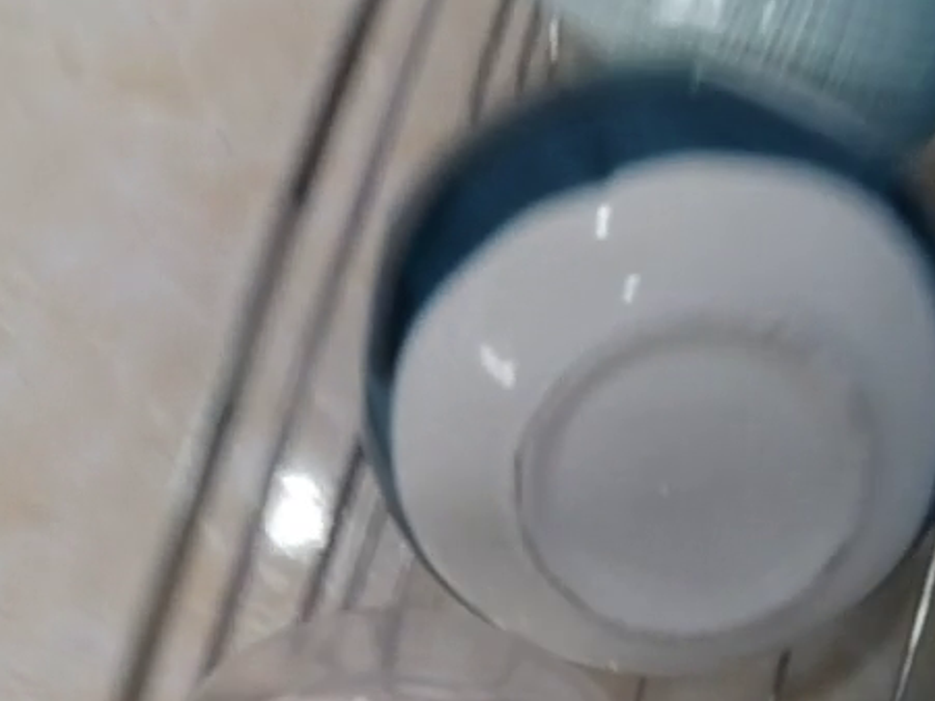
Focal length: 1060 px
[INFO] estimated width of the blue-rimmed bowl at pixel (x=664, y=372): 9.8 cm
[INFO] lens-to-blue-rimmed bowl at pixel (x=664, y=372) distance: 15.0 cm
